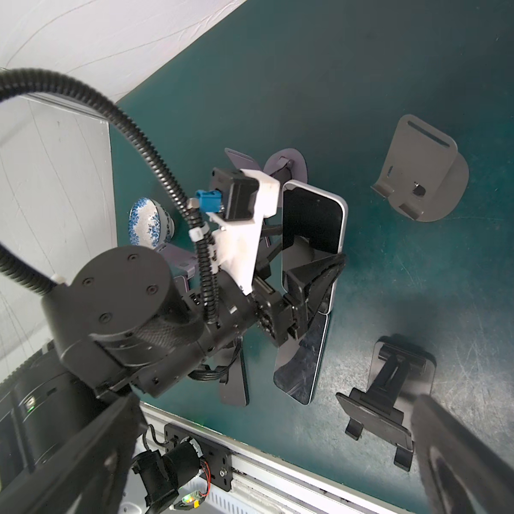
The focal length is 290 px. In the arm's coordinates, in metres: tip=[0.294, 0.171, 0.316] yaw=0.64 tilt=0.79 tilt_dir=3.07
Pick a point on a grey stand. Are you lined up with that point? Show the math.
Grey stand: at (421, 183)
Spot straight below the gripper: (430, 301)
Gap right in the image ~ 0.002 m
Gap up in the image ~ 0.118 m
Image right, in the arm's axes = (cos(yaw), sin(yaw)) = (cos(0.64), sin(0.64)) = (0.802, 0.597)
Image up, in the arm's axes = (-sin(yaw), cos(yaw)) = (-0.597, 0.802)
Move = gap right * image right + gap up * image up = 0.002 * (0.802, 0.597) + 0.118 * (-0.597, 0.802) = (-0.069, 0.096) m
New position = tip + move = (0.294, 0.171) + (-0.069, 0.096) = (0.225, 0.267) m
Distance to move = sqrt((-0.069)**2 + 0.096**2) = 0.118 m
Lined up (within 0.02 m)? 0.118 >= 0.02, so no
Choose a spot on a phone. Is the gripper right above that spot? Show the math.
Phone: at (316, 211)
Spot straight below the gripper: (430, 301)
Gap right in the image ~ -0.078 m
Gap up in the image ~ 0.090 m
Image right, in the arm's axes = (cos(yaw), sin(yaw)) = (cos(0.64), sin(0.64)) = (0.802, 0.597)
Image up, in the arm's axes = (-sin(yaw), cos(yaw)) = (-0.597, 0.802)
Move = gap right * image right + gap up * image up = -0.078 * (0.802, 0.597) + 0.090 * (-0.597, 0.802) = (-0.116, 0.026) m
New position = tip + move = (0.294, 0.171) + (-0.116, 0.026) = (0.178, 0.197) m
Distance to move = sqrt((-0.116)**2 + 0.026**2) = 0.119 m
Lined up (within 0.02 m)? 0.119 >= 0.02, so no
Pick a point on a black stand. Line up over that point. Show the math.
Black stand: at (401, 372)
Spot straight below the gripper: (430, 301)
Gap right in the image ~ -0.021 m
Gap up in the image ~ -0.069 m
Image right, in the arm's axes = (cos(yaw), sin(yaw)) = (cos(0.64), sin(0.64)) = (0.802, 0.597)
Image up, in the arm's axes = (-sin(yaw), cos(yaw)) = (-0.597, 0.802)
Move = gap right * image right + gap up * image up = -0.021 * (0.802, 0.597) + (-0.069) * (-0.597, 0.802) = (0.024, -0.068) m
New position = tip + move = (0.294, 0.171) + (0.024, -0.068) = (0.318, 0.103) m
Distance to move = sqrt(0.024**2 + (-0.068)**2) = 0.072 m
Lined up already (within 0.02 m)? 0.072 >= 0.02, so no
